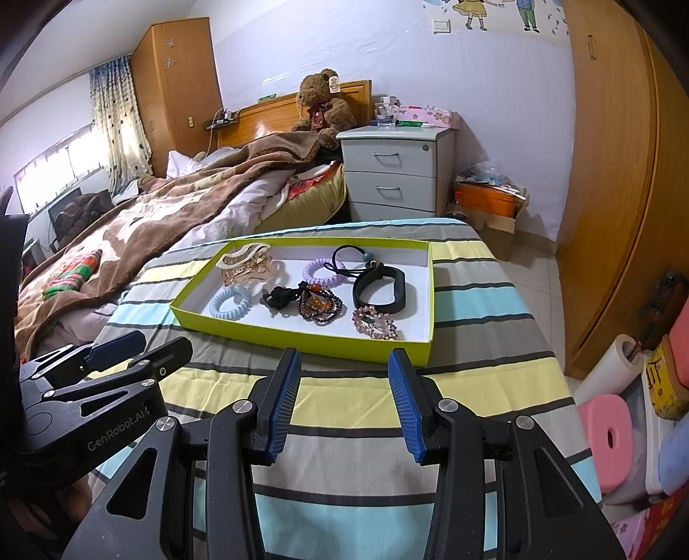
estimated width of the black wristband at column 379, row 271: 2.1 inches
